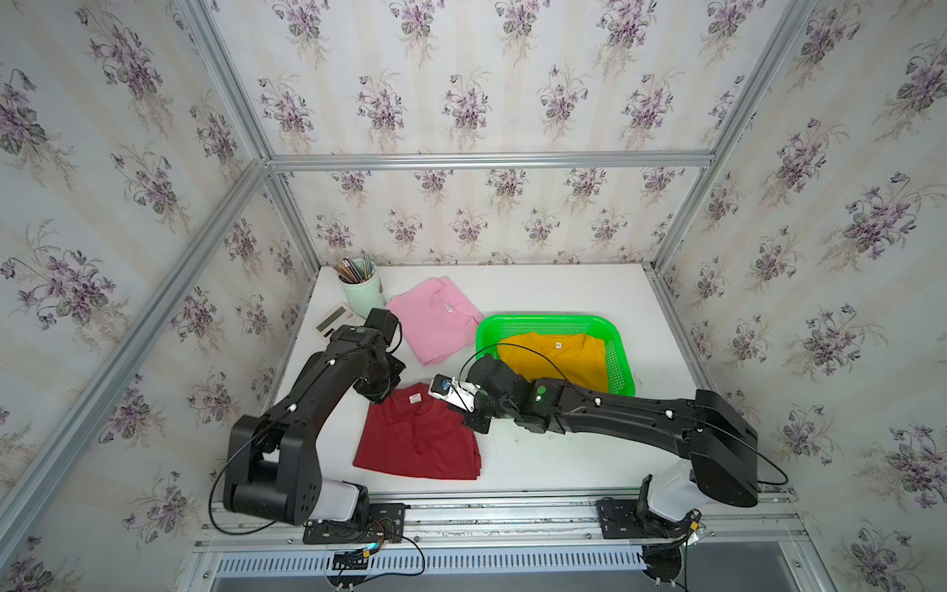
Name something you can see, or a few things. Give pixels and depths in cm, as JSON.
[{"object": "coloured pencils bunch", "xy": [348, 272], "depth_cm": 102.5}]
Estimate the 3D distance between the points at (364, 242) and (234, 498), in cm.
88.9
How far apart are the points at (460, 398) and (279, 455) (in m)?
0.298
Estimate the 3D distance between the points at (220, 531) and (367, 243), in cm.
92.2
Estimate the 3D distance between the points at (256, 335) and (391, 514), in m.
0.575
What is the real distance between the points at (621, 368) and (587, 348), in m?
0.108
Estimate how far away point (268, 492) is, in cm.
42.8
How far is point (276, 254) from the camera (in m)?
1.053
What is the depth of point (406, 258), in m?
1.245
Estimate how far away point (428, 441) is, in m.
0.796
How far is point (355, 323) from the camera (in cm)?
105.6
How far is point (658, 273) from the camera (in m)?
1.274
